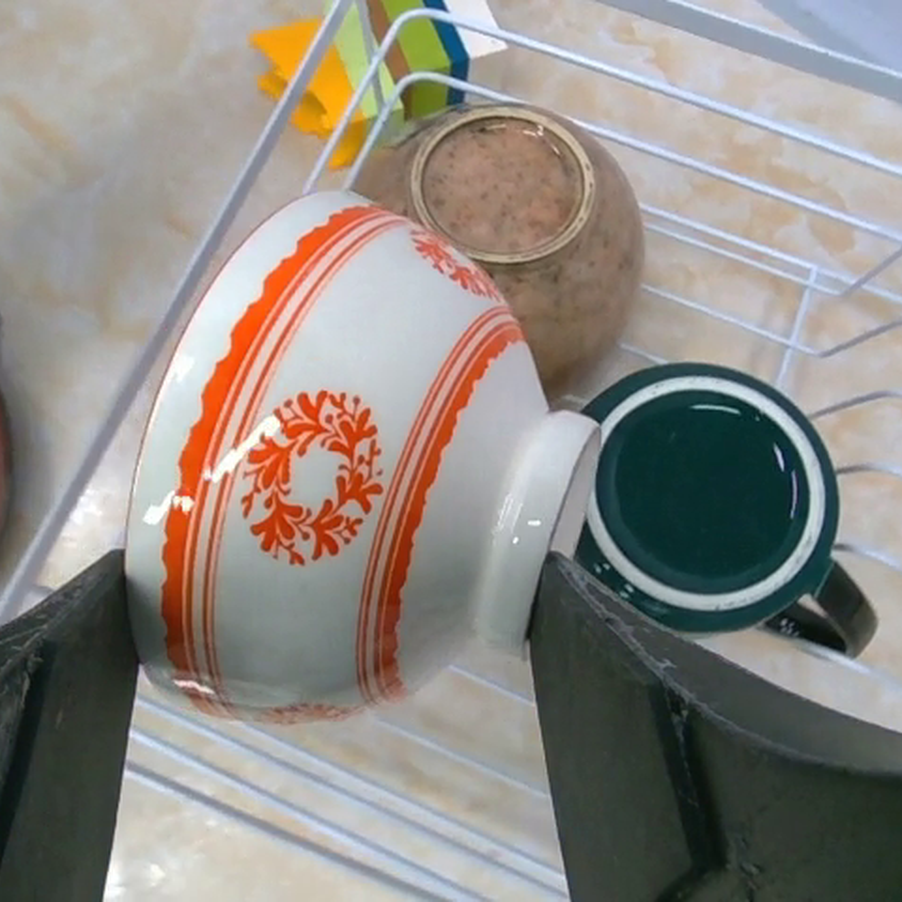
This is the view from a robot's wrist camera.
Input: How far back from the lens is the dark green mug?
Output: About 0.24 metres.
Input: The small orange-and-white bowl located at (365, 470) less wide than 0.16 metres?
Output: Yes
